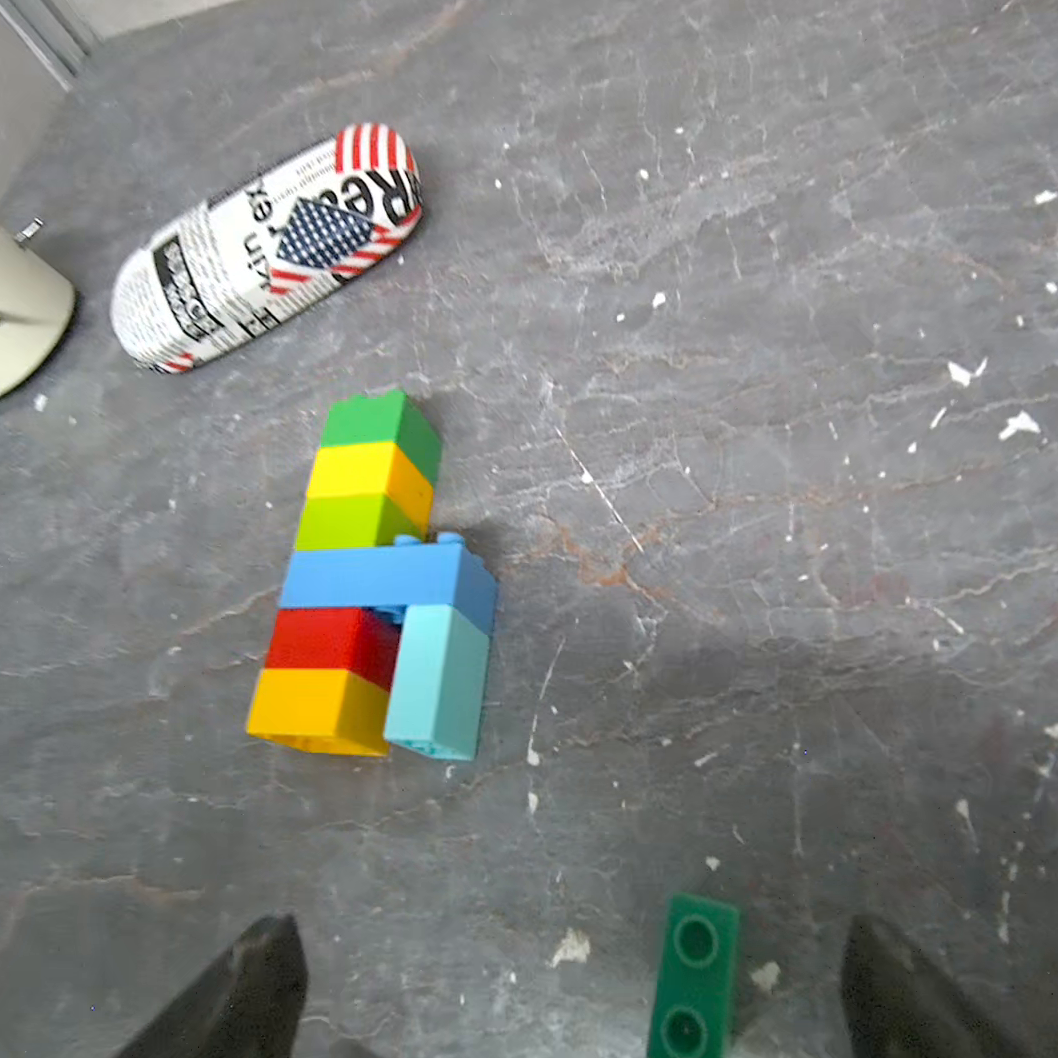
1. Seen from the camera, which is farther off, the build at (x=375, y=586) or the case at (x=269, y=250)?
The case is deeper.
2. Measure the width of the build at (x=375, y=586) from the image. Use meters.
Approximately 0.068 m.
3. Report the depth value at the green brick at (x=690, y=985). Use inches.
5.7 in or so.
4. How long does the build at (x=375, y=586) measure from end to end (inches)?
My estimate is 4.5 in.
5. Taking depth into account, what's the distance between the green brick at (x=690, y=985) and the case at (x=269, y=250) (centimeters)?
Around 30.6 cm.
